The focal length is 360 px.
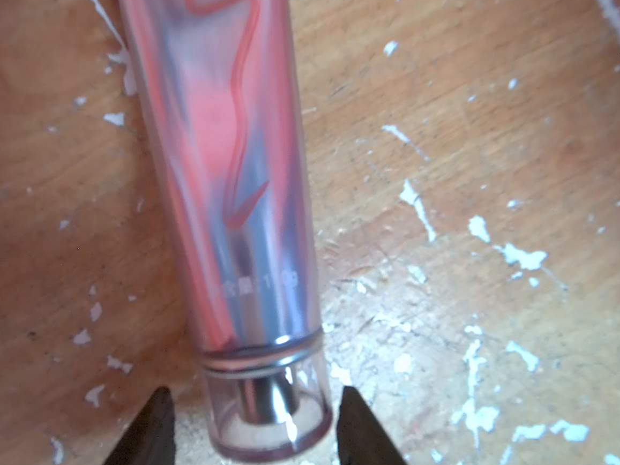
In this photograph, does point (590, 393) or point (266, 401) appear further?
point (590, 393)

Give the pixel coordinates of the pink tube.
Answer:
(224,140)

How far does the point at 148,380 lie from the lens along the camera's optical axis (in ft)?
0.34

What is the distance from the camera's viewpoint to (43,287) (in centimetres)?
9.3

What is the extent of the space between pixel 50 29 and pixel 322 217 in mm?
95

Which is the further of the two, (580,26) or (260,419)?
(580,26)

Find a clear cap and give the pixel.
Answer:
[265, 424]

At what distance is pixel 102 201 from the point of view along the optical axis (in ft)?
0.32

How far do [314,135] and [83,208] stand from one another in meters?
0.07

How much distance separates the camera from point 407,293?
0.13 meters

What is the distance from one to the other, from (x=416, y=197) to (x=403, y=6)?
0.06 metres

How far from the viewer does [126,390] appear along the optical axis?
0.339 ft

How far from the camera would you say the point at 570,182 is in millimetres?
146

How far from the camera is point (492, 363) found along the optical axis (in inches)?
5.62

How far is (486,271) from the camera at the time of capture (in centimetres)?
13.8

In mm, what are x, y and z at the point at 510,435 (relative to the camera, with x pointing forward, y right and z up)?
(148, 70, -67)

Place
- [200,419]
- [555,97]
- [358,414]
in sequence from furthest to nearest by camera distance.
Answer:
[555,97], [200,419], [358,414]

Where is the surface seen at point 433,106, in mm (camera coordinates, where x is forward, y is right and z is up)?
(126, 40, 40)

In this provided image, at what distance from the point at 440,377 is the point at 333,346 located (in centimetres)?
4.1
